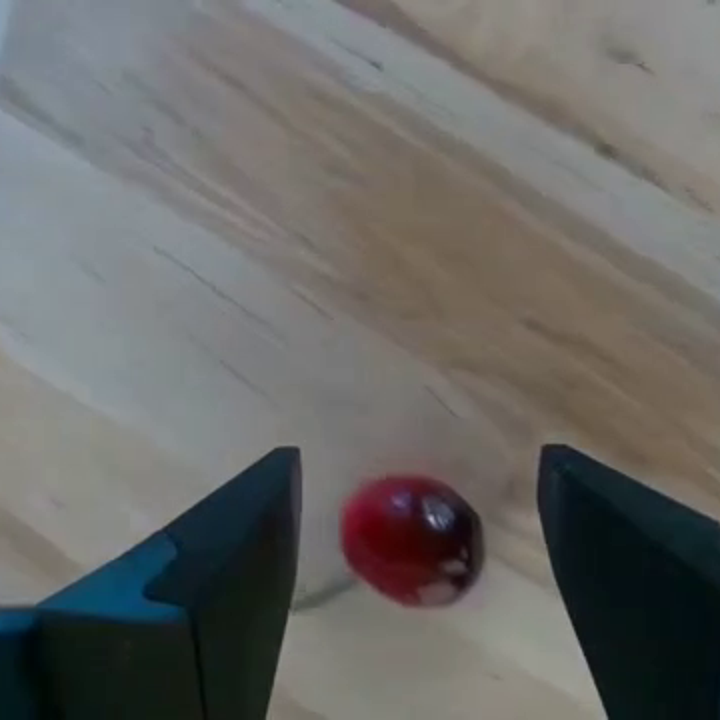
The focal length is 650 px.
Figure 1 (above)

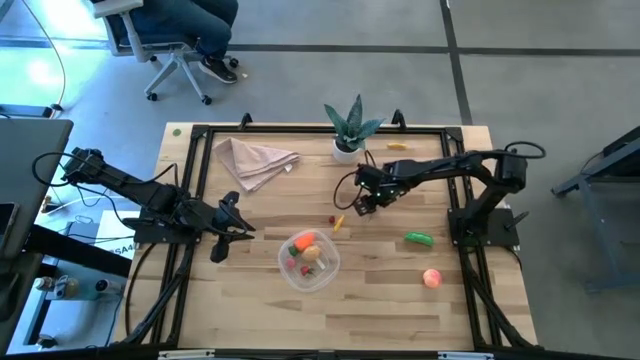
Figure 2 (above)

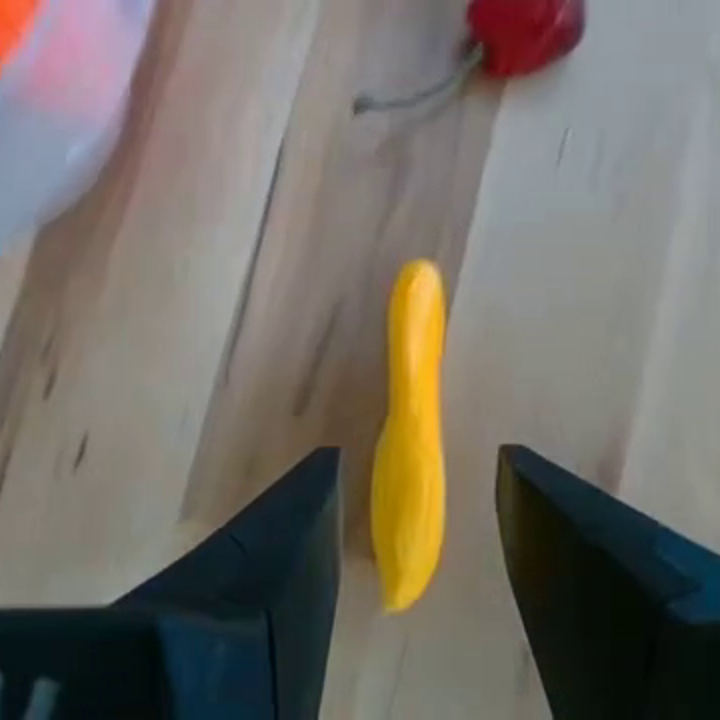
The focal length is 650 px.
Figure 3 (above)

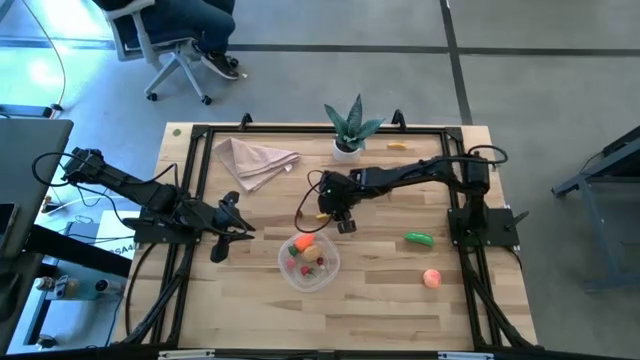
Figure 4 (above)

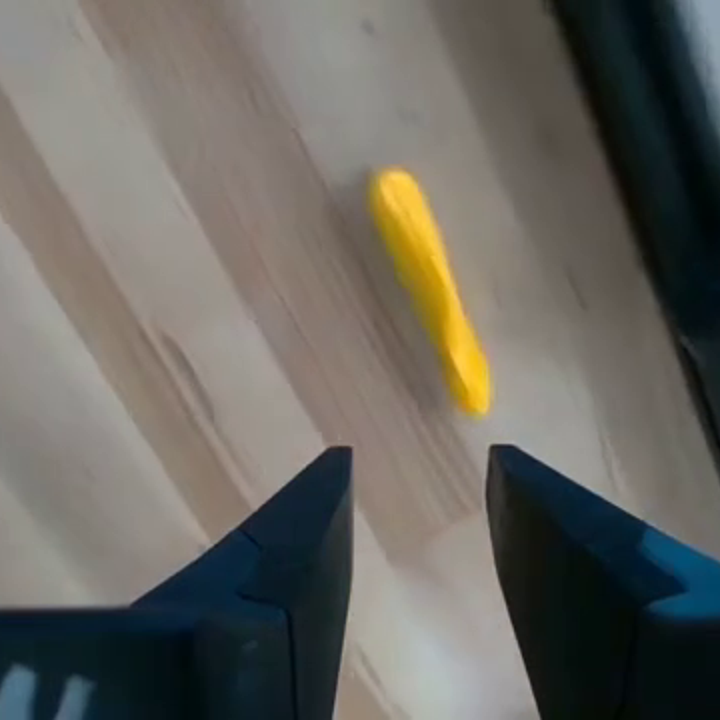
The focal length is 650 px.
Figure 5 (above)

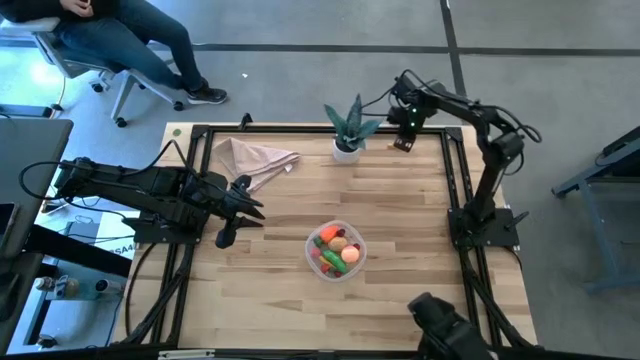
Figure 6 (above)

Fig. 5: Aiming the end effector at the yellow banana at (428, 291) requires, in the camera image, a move up.
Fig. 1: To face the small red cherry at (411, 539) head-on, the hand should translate 0.3 cm to the left and 1.0 cm down.
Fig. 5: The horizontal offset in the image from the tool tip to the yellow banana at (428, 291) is 0.6 cm to the right.
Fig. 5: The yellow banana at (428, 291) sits 16.7 cm from the camera.
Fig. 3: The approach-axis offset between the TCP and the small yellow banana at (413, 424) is 1.2 cm.
